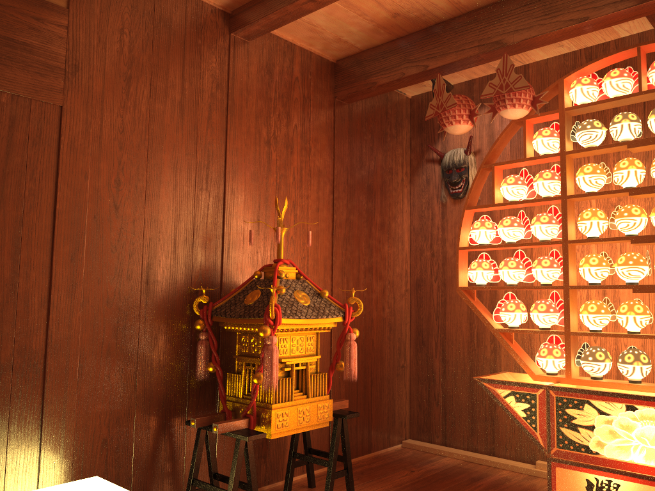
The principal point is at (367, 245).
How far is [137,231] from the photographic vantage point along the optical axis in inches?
100

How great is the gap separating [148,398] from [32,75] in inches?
56.8

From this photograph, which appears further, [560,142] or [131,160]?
[560,142]

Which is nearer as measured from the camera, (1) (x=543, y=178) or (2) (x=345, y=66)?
(1) (x=543, y=178)

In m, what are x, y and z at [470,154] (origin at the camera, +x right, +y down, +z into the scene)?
(0.70, -0.62, 3.83)

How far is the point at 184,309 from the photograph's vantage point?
271 centimetres

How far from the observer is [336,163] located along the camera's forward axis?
140 inches

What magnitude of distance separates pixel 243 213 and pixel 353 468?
1663 mm

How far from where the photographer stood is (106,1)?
250cm

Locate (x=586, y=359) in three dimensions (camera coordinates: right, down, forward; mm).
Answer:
(1024, 532, 2633)

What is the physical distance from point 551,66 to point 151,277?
2661mm

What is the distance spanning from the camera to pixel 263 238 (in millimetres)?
3098

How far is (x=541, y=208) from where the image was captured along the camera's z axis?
3.50 metres

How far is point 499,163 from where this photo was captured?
3.02 meters

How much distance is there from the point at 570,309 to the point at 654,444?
0.68 metres

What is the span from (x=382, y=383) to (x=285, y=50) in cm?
221

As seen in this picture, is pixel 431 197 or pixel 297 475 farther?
pixel 431 197

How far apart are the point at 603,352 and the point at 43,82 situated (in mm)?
2685

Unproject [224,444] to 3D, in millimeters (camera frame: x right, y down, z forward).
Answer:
(-711, 993, 2826)

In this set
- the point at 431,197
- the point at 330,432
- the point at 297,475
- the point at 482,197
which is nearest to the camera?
the point at 297,475

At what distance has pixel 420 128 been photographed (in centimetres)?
416

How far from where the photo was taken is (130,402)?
248 cm

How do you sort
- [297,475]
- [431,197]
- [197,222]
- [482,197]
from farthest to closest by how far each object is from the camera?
[431,197] → [482,197] → [297,475] → [197,222]
